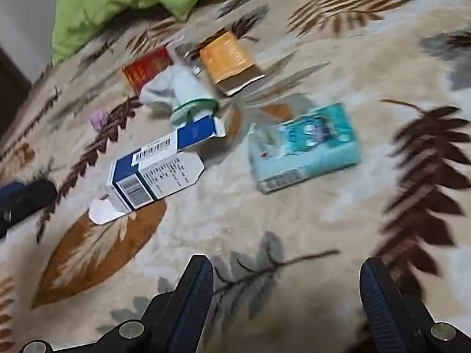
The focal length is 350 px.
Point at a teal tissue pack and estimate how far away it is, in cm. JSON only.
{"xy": [305, 144], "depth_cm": 24.4}
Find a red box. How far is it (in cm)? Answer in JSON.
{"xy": [148, 68], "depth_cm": 39.2}
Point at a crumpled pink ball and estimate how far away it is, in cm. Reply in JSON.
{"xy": [98, 118], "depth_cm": 40.1}
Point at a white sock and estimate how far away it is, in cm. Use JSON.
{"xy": [178, 91], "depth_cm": 32.3}
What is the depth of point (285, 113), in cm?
30.8
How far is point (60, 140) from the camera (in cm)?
44.9
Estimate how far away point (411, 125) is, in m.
0.24
